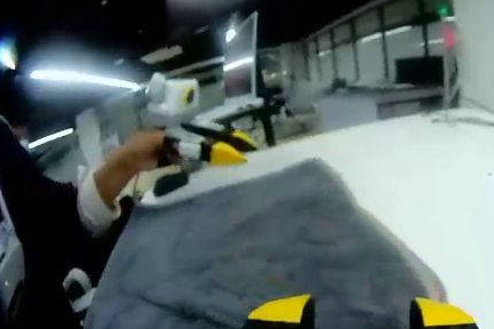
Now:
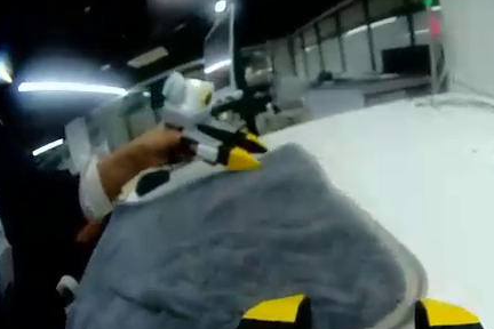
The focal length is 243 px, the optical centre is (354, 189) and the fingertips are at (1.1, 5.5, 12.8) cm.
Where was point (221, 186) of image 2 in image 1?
[244, 195]
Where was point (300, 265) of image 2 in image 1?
[323, 277]
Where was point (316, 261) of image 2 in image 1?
[340, 273]
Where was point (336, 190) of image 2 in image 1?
[359, 206]
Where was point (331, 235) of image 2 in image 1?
[356, 250]
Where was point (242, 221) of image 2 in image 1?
[265, 230]
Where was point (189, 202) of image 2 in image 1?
[212, 208]
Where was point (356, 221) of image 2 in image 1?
[379, 237]
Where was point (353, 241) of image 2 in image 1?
[379, 258]
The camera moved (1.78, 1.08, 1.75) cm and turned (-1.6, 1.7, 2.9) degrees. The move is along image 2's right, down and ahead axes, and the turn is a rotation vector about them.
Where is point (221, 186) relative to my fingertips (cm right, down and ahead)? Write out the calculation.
In image 1: (244, 195)
Lens distortion: too large to triangulate
Estimated depth ≈ 28.7 cm
Right of the camera ≈ -17.6 cm
Down from the camera ≈ -0.3 cm
From the fingertips = (right, down, depth) - fingertips = (-17.6, -0.3, 28.7) - (1.1, 5.5, 12.8) = (-18.7, -5.8, 15.9) cm
Is that point where the fingertips would close? no
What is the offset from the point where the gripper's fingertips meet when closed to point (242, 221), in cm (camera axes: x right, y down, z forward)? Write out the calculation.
In image 1: (265, 230)
Lens distortion: too large to triangulate
Estimated depth ≈ 21.2 cm
Right of the camera ≈ -10.6 cm
Down from the camera ≈ 3.0 cm
From the fingertips = (right, down, depth) - fingertips = (-10.6, 3.0, 21.2) - (1.1, 5.5, 12.8) = (-11.7, -2.5, 8.4) cm
Is that point where the fingertips would close? no
